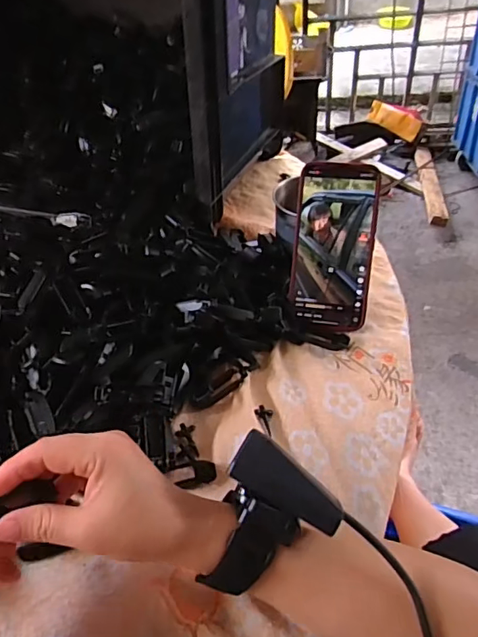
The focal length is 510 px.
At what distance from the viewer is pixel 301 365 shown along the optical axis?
489 mm

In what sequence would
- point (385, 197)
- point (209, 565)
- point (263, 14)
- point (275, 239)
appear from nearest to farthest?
1. point (209, 565)
2. point (275, 239)
3. point (263, 14)
4. point (385, 197)

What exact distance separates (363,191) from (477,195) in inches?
81.78

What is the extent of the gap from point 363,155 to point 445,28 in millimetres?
671

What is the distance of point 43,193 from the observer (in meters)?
0.67

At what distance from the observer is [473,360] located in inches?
62.26

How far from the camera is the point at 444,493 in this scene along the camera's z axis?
4.130 feet

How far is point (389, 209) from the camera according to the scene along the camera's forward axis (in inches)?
89.44

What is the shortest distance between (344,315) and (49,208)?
1.285ft

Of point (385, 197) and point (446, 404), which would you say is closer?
point (446, 404)

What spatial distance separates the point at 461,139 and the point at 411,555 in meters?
2.32

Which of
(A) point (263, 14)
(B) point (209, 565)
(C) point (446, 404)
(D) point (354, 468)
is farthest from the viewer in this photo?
(C) point (446, 404)

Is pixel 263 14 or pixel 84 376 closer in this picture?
pixel 84 376

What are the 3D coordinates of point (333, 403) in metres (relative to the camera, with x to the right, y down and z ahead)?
(0.083, 0.074, 0.449)

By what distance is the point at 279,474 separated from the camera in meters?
0.30

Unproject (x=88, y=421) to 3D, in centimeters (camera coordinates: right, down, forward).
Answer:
(-12.1, 8.3, 41.0)

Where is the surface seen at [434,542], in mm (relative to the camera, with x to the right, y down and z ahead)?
(248, 283, 645)

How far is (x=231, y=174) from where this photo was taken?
0.62 metres

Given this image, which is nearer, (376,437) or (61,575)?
(61,575)

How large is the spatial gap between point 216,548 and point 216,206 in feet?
1.28

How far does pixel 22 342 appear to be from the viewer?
42.9 cm

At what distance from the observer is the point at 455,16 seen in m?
2.29

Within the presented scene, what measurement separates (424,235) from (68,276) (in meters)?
1.87
